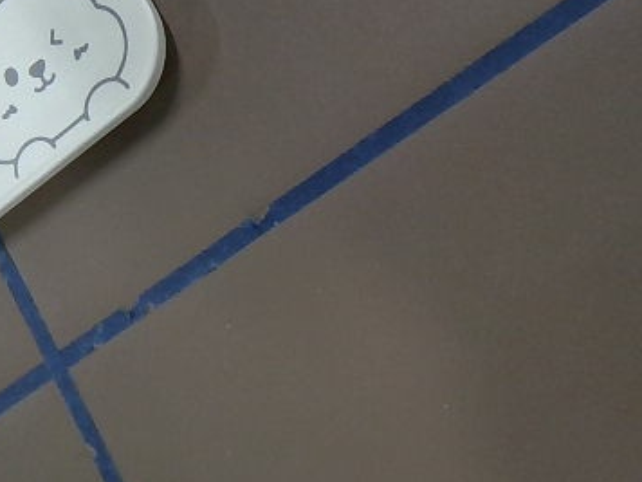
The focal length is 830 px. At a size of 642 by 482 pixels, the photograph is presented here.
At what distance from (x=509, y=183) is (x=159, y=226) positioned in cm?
16.1

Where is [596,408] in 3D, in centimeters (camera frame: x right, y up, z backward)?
(10.4, -6.3, -31.6)

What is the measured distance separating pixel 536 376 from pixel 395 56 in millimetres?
139

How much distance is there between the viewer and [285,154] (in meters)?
0.36

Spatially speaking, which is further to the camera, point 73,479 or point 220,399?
point 73,479

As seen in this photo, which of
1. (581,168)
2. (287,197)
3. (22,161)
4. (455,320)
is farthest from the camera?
(22,161)

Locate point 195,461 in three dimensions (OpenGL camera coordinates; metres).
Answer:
(-0.056, -0.099, -0.386)

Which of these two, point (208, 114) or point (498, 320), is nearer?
point (498, 320)

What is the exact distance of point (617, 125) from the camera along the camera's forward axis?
306mm

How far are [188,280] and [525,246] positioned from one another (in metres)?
0.15

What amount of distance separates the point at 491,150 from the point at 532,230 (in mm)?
35

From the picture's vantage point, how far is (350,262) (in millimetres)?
351

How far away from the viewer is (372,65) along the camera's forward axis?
341 millimetres

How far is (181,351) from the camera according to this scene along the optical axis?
0.39m

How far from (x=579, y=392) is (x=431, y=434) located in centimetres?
6.2

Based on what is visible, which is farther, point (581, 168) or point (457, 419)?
point (457, 419)

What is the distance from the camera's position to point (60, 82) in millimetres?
401

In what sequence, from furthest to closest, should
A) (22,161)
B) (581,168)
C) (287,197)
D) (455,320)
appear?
(22,161) > (287,197) > (455,320) > (581,168)

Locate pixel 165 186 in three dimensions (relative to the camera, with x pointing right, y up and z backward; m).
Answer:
(-0.071, 0.025, -0.384)

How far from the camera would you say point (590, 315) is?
1.031 feet

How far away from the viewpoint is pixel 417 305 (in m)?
0.34

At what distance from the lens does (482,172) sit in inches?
12.86

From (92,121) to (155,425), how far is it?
144 mm
